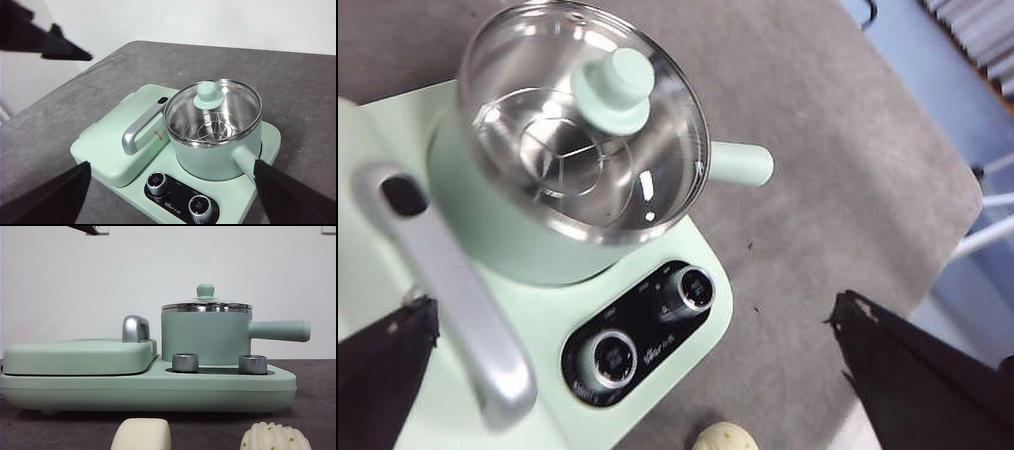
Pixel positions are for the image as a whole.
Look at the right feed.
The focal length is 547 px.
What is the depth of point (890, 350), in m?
0.097
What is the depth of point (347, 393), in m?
0.091
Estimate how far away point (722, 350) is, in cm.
46.7
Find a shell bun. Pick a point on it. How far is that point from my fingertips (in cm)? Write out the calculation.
Where the fingertips would meet: at (641, 311), depth ≈ 12.3 cm
Shell bun: at (728, 446), depth ≈ 40.7 cm
Ahead = object depth − fingertip depth = 40.7 − 12.3 = 28.4 cm
Right of the fingertips ≈ 6.7 cm
Down from the fingertips ≈ 16.8 cm
Total distance = √(ahead² + right² + down²) = √(28.4² + 6.7² + 16.8²) = 33.7 cm
